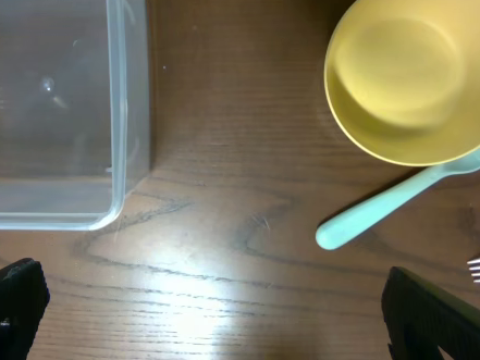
gripper-frame in-plane TCP move to the yellow bowl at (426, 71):
15.7 cm to the right, then 2.6 cm up
the light blue-green spoon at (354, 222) lateral offset from the fingertips:
11.1 cm to the right
the light blue-green spoon observed depth:
27.3 cm
